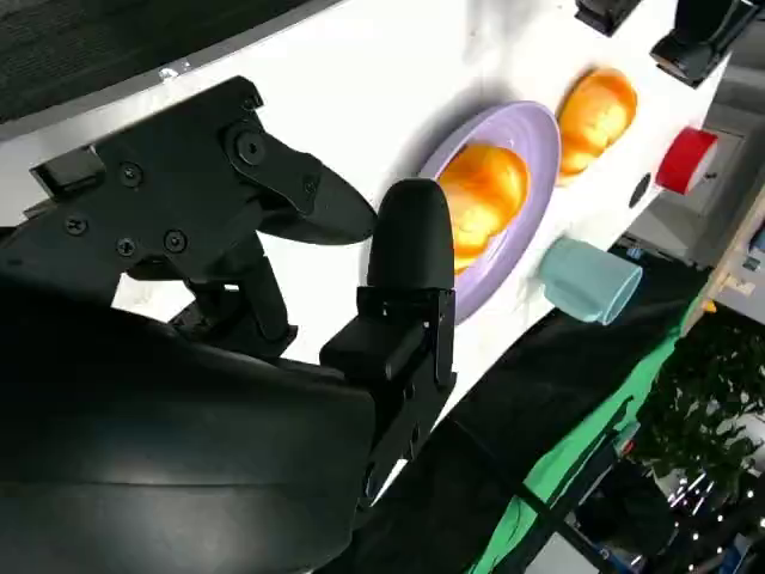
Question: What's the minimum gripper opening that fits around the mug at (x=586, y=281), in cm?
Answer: 11.1

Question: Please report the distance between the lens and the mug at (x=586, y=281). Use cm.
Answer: 52.7

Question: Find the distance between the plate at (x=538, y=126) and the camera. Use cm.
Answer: 35.5

